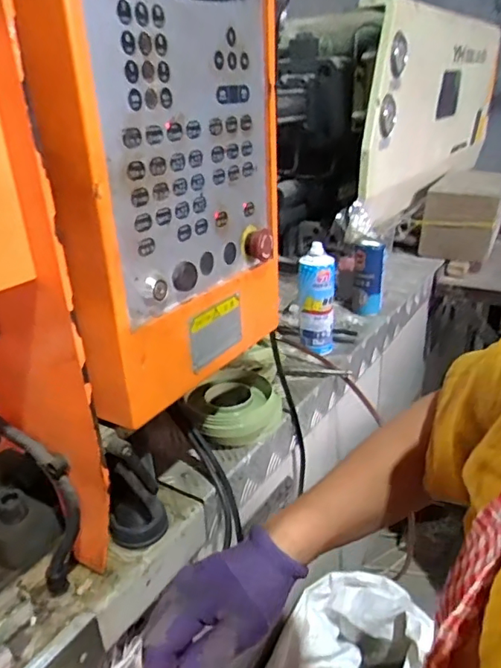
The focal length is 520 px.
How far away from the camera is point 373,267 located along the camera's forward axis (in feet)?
3.590

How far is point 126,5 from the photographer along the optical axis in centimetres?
41.6

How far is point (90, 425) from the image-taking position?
0.447 metres

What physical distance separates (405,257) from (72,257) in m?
1.178

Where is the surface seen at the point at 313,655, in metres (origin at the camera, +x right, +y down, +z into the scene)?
(0.119, 0.616, 0.966)

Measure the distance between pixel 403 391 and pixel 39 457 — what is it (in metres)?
1.168

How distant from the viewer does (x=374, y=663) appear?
42.16 inches

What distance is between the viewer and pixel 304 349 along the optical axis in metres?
0.959

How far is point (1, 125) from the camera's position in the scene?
0.362 meters

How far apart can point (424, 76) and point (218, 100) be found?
3.293ft

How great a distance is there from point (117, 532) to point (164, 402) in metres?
0.171

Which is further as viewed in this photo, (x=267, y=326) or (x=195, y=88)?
(x=267, y=326)

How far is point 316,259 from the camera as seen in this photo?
92.2cm

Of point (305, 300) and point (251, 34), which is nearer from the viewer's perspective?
point (251, 34)

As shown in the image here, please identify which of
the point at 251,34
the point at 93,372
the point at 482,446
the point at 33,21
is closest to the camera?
the point at 482,446

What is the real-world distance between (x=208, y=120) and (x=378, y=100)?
27.43 inches

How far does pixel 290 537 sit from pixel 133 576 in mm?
255

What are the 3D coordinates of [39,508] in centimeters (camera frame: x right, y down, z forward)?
(-22.6, 18.7, 54.3)

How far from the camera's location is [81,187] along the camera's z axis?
1.368 ft

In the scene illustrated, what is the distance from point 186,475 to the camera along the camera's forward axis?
2.243 feet

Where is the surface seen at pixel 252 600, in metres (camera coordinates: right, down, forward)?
(0.001, 0.184, 0.350)

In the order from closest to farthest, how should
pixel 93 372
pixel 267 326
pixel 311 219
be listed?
pixel 93 372, pixel 267 326, pixel 311 219

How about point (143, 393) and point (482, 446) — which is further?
point (143, 393)
